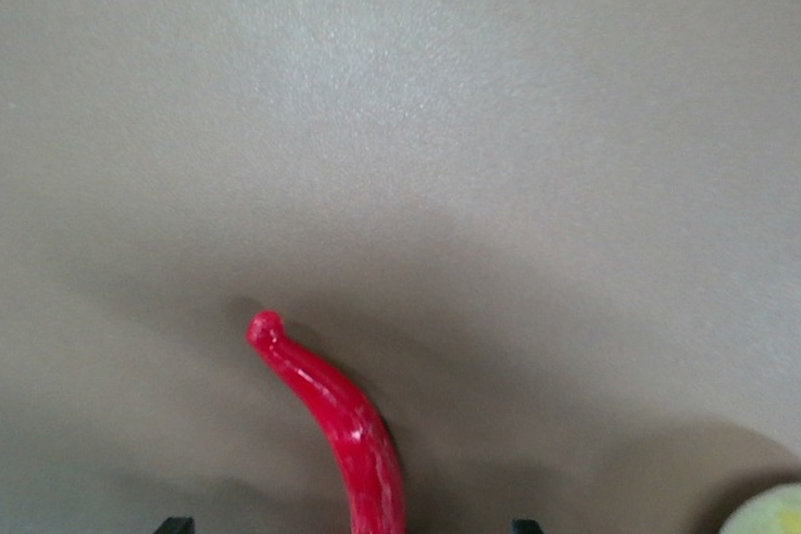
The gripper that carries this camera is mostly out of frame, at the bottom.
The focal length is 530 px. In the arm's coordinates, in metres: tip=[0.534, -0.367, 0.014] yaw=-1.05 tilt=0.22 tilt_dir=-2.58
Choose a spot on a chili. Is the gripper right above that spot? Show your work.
Chili: at (356, 474)
Going straight down, the gripper lands at: (354, 521)
Gap right in the picture ~ 0.001 m
Gap up in the picture ~ 0.016 m
Picture right, in the arm's axes = (cos(yaw), sin(yaw)) = (cos(-1.05), sin(-1.05)) = (0.498, -0.867)
Picture up, in the arm's axes = (-sin(yaw), cos(yaw)) = (0.867, 0.498)
Move = gap right * picture right + gap up * picture up = 0.001 * (0.498, -0.867) + 0.016 * (0.867, 0.498) = (0.014, 0.007) m
New position = tip + move = (0.534, -0.367) + (0.014, 0.007) = (0.548, -0.360) m
Length of the move = sqrt(0.014**2 + 0.007**2) = 0.016 m
Lined up (within 0.02 m)? 0.016 < 0.02, so yes
